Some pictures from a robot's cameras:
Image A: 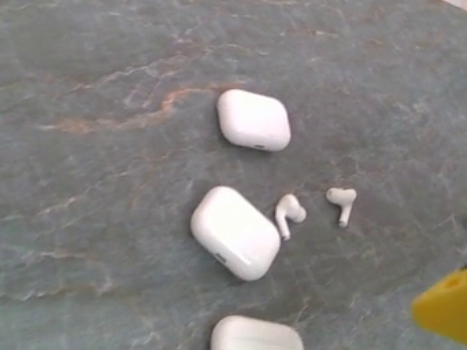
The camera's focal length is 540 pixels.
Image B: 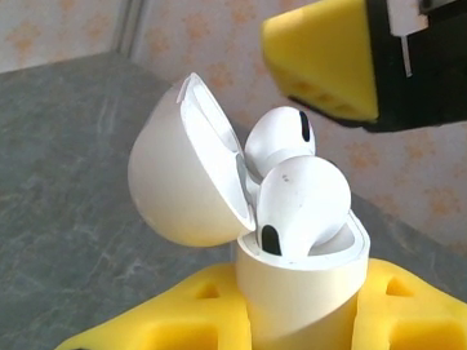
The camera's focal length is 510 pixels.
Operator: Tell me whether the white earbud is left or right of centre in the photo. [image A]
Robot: right
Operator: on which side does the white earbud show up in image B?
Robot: right
